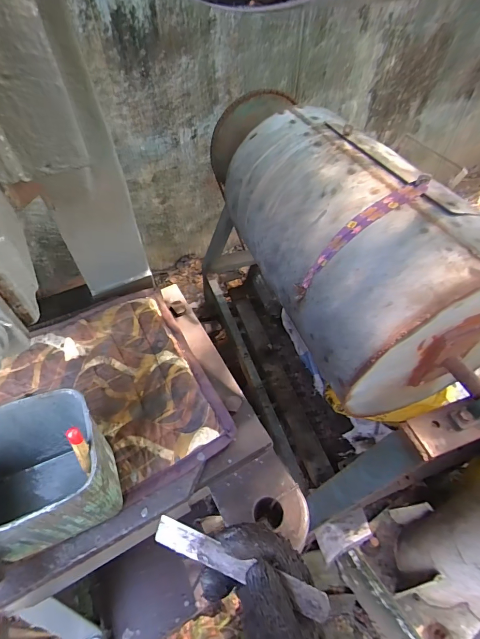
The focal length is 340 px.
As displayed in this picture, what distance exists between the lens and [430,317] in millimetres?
546

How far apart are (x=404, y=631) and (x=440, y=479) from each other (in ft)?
1.25

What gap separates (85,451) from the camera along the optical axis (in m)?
0.33

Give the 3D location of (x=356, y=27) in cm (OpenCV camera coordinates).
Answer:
(52.6, -131.9, 153.8)

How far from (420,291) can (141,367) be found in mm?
480

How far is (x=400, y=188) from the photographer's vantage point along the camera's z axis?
680mm

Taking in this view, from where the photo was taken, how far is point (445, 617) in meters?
0.84

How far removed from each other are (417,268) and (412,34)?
178.7cm

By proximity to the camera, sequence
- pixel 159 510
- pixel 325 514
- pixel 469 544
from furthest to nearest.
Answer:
pixel 325 514, pixel 469 544, pixel 159 510

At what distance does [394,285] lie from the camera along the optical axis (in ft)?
1.92

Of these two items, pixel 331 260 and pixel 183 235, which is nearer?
pixel 331 260

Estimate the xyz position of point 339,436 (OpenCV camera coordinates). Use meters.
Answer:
(0.392, 0.459, 1.337)

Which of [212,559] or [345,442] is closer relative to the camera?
[212,559]

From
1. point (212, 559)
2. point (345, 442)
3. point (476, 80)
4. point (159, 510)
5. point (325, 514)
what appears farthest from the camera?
point (476, 80)

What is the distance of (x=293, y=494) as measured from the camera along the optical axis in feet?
1.68

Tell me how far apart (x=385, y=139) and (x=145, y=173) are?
60.98 inches

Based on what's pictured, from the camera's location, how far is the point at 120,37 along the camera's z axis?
120.5cm

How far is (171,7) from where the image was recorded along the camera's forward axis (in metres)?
1.23

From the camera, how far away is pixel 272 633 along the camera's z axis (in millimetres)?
271

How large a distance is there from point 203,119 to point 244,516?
1.58 metres

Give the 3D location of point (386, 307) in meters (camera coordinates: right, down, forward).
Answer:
(0.252, -0.021, 0.584)

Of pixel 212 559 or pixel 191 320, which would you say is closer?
pixel 212 559

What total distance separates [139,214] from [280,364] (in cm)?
99.0
